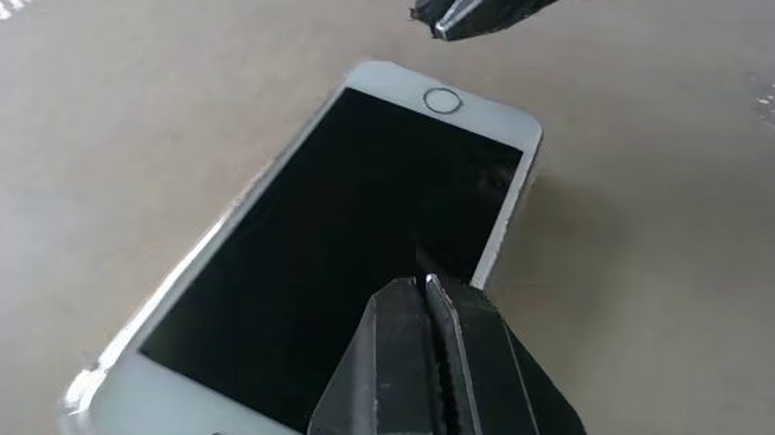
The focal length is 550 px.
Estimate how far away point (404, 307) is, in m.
0.083
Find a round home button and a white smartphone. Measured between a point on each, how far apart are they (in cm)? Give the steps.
Round home button: pixel (441, 100), depth ≈ 15.2 cm
White smartphone: pixel (432, 146), depth ≈ 14.3 cm
Offset across the image ≈ 1.5 cm
Depth offset = 15.2 - 14.3 = 0.9 cm
Distance = √(offset across the image² + depth offset²) = √(1.5² + 0.9²) = 1.7 cm
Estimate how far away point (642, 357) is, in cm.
12.2
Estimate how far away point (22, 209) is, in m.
0.129
